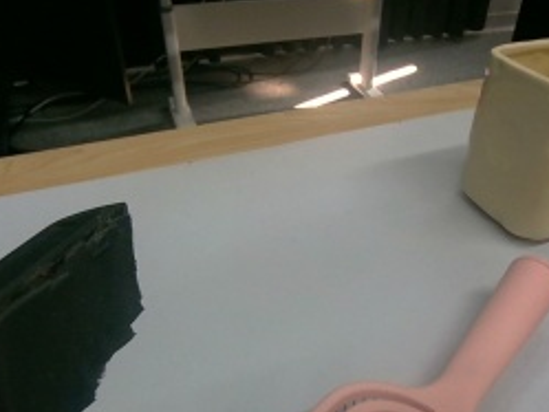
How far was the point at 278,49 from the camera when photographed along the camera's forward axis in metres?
2.175

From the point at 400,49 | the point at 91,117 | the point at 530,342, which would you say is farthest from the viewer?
the point at 400,49

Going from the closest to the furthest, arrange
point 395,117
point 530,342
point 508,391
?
point 508,391
point 530,342
point 395,117

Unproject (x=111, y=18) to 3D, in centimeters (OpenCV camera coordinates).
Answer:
(-48.5, -56.3, 149.5)

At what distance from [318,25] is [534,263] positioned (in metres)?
1.604

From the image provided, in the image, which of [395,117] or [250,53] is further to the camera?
[250,53]

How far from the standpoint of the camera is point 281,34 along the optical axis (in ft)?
5.578

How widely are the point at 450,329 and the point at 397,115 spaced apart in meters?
0.295

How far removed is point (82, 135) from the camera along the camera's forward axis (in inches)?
65.88

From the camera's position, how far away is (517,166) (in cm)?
28.4

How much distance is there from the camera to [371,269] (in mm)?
292

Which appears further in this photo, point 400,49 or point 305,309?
point 400,49

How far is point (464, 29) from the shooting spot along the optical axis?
2414 mm

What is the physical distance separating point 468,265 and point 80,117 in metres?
1.726

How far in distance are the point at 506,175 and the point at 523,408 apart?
5.68 inches

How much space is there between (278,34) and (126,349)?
5.248ft

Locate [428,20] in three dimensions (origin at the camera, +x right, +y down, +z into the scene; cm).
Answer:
(77.8, -93.4, 234.0)

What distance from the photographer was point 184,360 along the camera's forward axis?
0.808ft

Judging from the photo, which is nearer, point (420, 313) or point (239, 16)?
point (420, 313)

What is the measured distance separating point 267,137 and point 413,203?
0.169 meters

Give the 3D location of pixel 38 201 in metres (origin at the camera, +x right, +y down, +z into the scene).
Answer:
(-0.164, -0.003, 0.355)

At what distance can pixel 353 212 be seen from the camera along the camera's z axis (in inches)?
13.29

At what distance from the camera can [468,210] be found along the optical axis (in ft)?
1.100
